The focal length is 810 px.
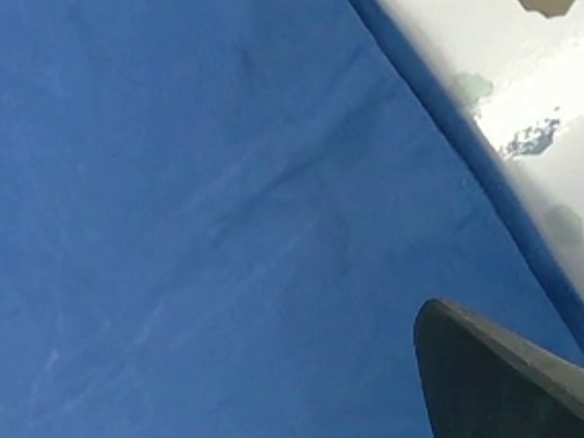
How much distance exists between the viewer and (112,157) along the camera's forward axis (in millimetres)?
291

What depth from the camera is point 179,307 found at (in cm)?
28.6

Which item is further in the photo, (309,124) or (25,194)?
(25,194)

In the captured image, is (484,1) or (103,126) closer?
(484,1)

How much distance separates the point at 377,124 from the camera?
0.24 metres

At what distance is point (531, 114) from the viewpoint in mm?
236

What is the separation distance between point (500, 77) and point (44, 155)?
170mm

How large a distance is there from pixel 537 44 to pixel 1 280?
22.2cm

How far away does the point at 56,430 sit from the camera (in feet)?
1.05

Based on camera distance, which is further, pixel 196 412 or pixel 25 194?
pixel 25 194

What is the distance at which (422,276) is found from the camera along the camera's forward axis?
0.24 m

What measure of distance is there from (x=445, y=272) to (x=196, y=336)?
0.303ft

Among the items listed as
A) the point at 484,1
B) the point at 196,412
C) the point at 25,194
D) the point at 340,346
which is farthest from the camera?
the point at 25,194

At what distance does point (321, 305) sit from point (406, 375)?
3.4cm

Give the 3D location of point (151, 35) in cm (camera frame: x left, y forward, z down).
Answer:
(4.9, 27.7, -6.3)

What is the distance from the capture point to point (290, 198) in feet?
0.85

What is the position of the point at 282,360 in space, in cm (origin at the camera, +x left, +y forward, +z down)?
(0.4, 26.9, 4.7)

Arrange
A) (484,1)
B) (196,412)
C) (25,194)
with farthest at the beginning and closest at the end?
1. (25,194)
2. (196,412)
3. (484,1)

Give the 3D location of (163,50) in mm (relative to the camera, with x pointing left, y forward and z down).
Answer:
(44, 275, -58)

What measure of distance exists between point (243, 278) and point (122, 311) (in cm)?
5.6

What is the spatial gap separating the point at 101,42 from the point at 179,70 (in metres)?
0.04

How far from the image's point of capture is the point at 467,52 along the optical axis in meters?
0.24

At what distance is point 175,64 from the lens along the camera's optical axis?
274 mm
